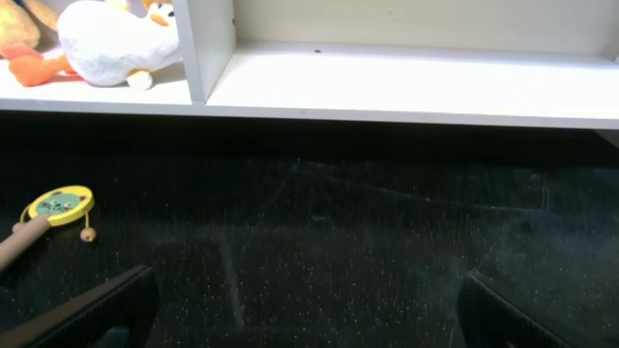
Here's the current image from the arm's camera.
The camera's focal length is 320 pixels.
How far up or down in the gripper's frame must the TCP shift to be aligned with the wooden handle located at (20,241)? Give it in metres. 0.093 down
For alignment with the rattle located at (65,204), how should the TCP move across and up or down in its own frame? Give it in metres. 0.230 left / 0.088 down
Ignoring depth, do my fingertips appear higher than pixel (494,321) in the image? yes
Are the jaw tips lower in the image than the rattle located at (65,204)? yes
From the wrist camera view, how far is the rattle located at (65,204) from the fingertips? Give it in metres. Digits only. 0.299
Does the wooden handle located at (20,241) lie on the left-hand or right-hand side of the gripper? left
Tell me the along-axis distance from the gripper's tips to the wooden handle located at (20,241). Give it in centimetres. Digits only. 12.3
